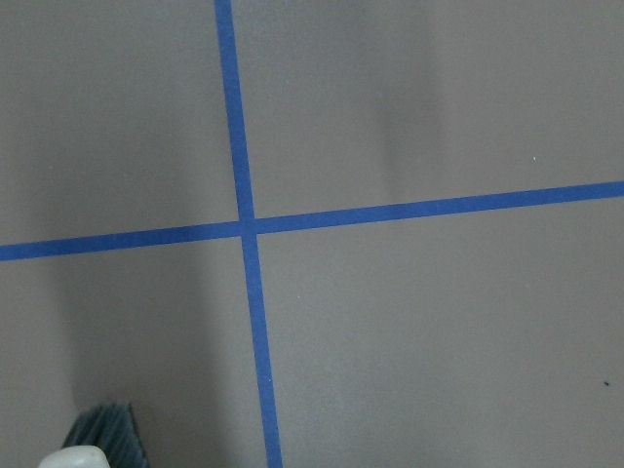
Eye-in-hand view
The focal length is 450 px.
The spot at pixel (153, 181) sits 11.1 in from the camera.
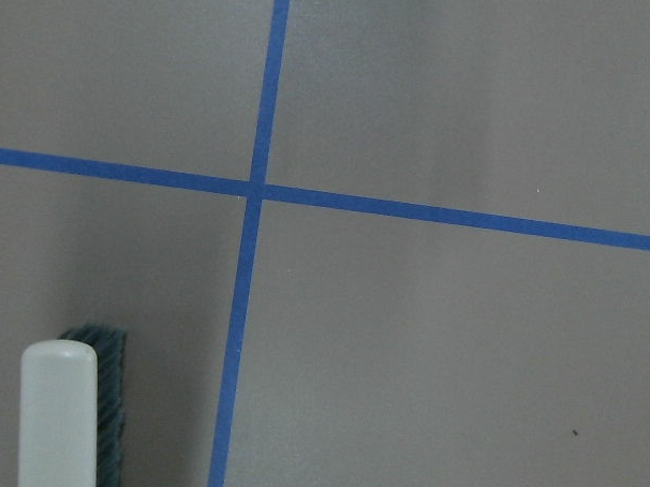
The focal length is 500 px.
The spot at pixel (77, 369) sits 10.2 in from the camera.
